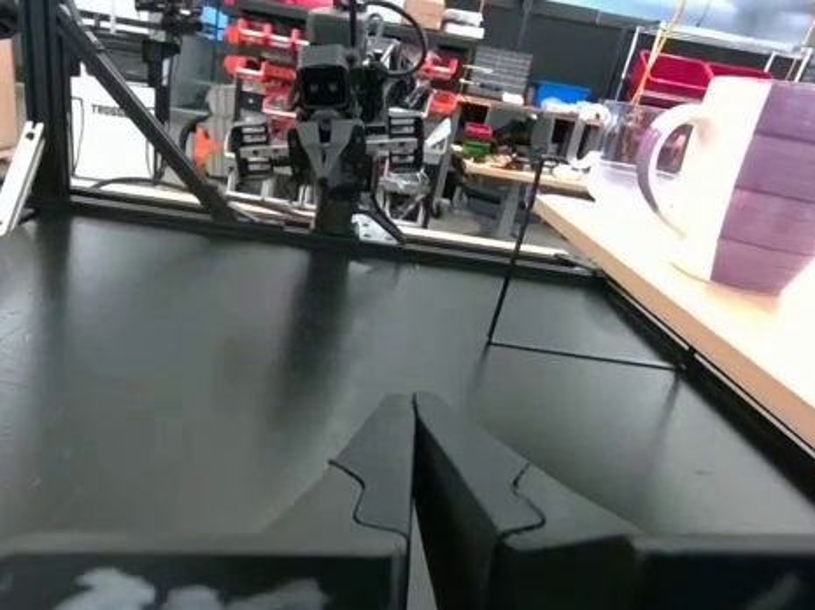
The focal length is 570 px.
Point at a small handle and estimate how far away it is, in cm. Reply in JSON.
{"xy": [687, 114], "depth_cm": 29.1}
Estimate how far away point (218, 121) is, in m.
2.581
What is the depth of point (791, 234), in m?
0.283
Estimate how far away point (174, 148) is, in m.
0.693
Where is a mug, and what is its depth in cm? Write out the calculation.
Position in the image: (793, 141)
Opposite edges: (758, 292), (779, 81)
Span in the image = √((779 - 758)² + (292 - 81)²) = 212 px
Actual span ≈ 10.7 cm
Distance = focal length · actual span / span in the image = 570 · 10.7 / 212 = 28.8 cm
